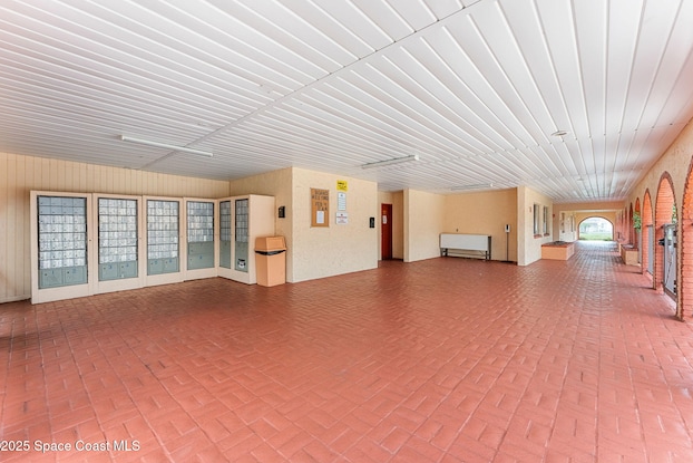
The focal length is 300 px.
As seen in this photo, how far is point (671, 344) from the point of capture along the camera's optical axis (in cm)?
331

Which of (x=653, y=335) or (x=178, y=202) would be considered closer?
(x=653, y=335)

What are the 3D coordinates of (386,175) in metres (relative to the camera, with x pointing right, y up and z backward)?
(0.99, 1.40, -7.61)

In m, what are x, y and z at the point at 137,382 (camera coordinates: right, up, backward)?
(-1.74, -1.25, -2.53)

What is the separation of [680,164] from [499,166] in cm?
272

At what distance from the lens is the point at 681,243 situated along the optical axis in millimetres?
4175

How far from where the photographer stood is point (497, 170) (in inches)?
274

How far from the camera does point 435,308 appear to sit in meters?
4.69

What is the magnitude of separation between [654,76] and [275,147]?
450cm

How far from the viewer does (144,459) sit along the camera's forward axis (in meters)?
1.68

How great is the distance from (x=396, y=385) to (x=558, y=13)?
2.83 meters

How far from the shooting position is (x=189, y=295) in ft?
18.3

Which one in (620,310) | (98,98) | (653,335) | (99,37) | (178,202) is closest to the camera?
(99,37)

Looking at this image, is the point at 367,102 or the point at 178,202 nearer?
the point at 367,102

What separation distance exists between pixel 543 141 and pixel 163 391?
18.7 feet

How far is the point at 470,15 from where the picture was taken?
1.90 meters

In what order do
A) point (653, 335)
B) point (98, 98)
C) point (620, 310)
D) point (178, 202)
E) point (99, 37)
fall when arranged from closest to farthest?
point (99, 37) < point (98, 98) < point (653, 335) < point (620, 310) < point (178, 202)

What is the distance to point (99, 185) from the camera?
20.2 feet

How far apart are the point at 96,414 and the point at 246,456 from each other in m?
1.23

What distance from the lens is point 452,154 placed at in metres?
5.49

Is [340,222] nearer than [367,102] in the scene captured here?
No

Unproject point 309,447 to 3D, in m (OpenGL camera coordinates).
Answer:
(-0.22, -1.26, -1.77)

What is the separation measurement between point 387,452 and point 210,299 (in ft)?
14.4
